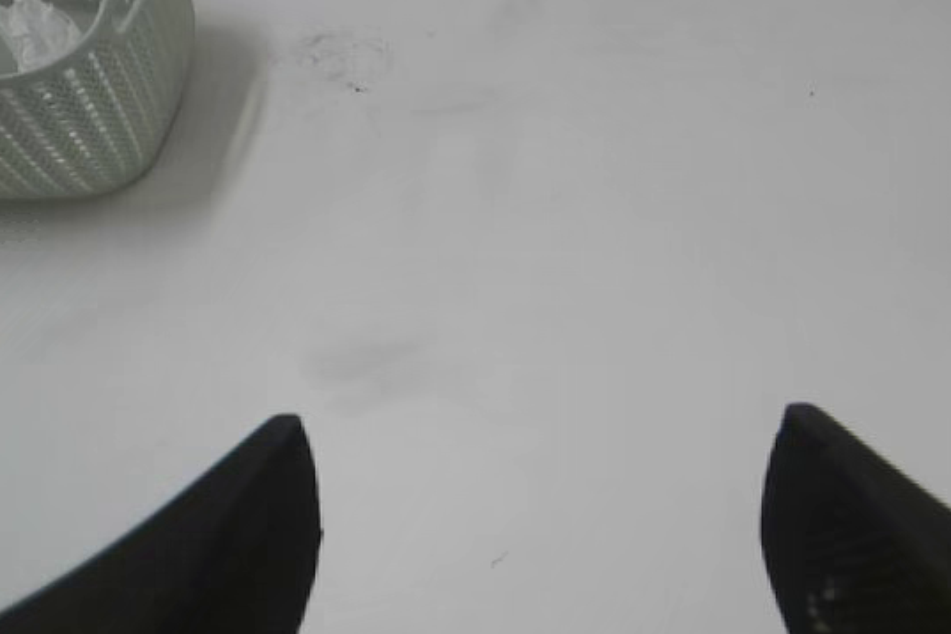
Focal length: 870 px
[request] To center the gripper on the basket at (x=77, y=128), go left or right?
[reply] For the basket at (x=77, y=128), it's left.
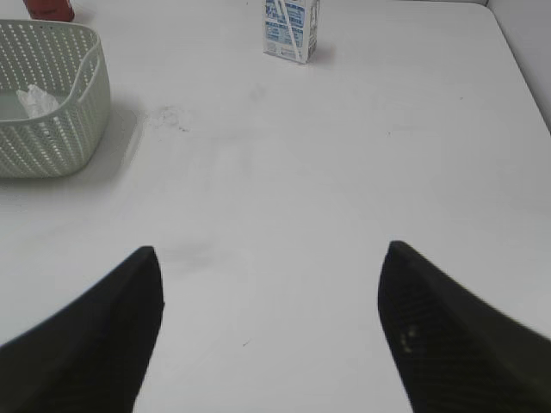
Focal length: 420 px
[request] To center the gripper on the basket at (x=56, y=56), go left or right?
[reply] For the basket at (x=56, y=56), it's left.
